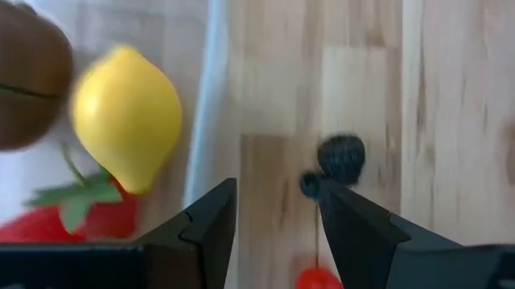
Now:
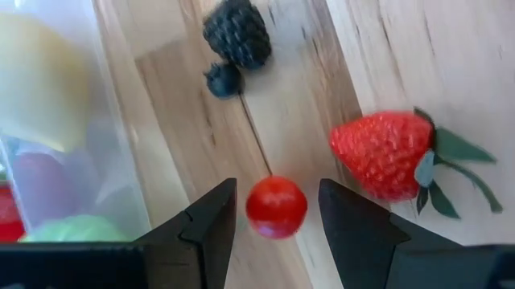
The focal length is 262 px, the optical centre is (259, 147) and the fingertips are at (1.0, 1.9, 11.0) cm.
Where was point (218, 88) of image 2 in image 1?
[309, 189]
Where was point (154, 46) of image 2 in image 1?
[263, 131]
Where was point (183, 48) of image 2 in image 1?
[286, 143]
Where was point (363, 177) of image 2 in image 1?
out of view
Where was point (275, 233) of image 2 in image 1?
out of view
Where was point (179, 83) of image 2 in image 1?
[271, 168]
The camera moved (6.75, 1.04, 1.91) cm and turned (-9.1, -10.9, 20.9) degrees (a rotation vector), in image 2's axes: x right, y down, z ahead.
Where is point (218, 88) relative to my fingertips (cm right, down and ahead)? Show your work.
Match in image 1: (309, 189)
Lens distortion: small
Corrected for the turn = (309, 189) rotated by (9.1, 10.9, -20.9) degrees = (367, 118)
Shift in x = 367 - 218 = 149 px
Pixels from centre = 367 - 259 = 108 px
Depth = (focal length * move right - pixels from centre * move ahead) / shift = (262 * 6.75 - 108 * 1.91) / 149 = (1768.5 - 206.28) / 149 = 1562.22 / 149 = 10.5 cm
Right of the camera = (x - centre x) * depth / focal length = (218 - 259) * 10.5 / 262 = -1.6 cm
Down from the camera = (y - centre y) * depth / focal length = (88 - 147) * 10.5 / 262 = -2.4 cm
From the fingertips = (right, down, depth) - fingertips = (-1.6, -2.4, 10.5) - (1.0, 1.9, 11.0) = (-2.6, -4.3, -0.5) cm
Is that point where the fingertips would close? no
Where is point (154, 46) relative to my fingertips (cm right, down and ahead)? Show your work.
Match in image 1: (263, 131)
Lens distortion: small
Corrected for the turn = (263, 131) rotated by (9.1, 10.9, -20.9) degrees = (299, 79)
Shift in x = 299 - 154 = 145 px
Pixels from centre = 299 - 259 = 40 px
Depth = (focal length * move right - pixels from centre * move ahead) / shift = (262 * 6.75 - 40 * 1.91) / 145 = (1768.5 - 76.4) / 145 = 1692.1 / 145 = 11.7 cm
Right of the camera = (x - centre x) * depth / focal length = (154 - 259) * 11.7 / 262 = -4.7 cm
Down from the camera = (y - centre y) * depth / focal length = (46 - 147) * 11.7 / 262 = -4.5 cm
From the fingertips = (right, down, depth) - fingertips = (-4.7, -4.5, 11.7) - (1.0, 1.9, 11.0) = (-5.7, -6.4, 0.7) cm
Is that point where the fingertips would close? no
